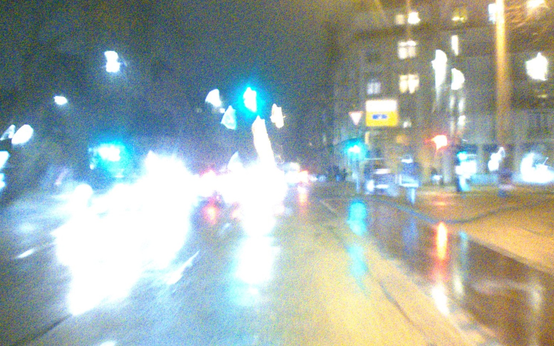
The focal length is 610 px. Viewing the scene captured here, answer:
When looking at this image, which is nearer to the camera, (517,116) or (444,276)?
(444,276)

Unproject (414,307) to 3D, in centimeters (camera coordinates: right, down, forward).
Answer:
(148, 138, 644)

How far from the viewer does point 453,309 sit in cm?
636

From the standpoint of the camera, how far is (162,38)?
36715mm

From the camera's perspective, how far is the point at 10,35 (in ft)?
103

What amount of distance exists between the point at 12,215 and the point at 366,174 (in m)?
18.4

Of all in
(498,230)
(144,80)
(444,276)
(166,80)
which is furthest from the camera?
(144,80)

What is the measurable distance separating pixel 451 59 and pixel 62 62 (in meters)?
39.6

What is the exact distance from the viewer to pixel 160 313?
663 centimetres

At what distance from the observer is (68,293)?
25.3ft

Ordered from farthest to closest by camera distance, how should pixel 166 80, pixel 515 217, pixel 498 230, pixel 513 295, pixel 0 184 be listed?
pixel 166 80 > pixel 0 184 > pixel 515 217 > pixel 498 230 > pixel 513 295

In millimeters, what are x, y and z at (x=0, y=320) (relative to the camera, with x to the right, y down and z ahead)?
(-2786, 1419, 6283)

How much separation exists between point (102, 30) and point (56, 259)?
2224 centimetres

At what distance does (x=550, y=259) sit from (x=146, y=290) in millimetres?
6387

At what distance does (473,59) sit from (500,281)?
192ft

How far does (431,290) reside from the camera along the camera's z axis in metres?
7.35

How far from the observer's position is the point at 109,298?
23.6ft

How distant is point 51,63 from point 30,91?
6.17m

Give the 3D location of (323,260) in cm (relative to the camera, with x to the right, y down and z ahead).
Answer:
(75, 134, 975)

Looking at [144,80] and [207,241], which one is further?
[144,80]

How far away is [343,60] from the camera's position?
3530 centimetres

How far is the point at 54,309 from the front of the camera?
22.2ft

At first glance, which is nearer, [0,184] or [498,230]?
[498,230]
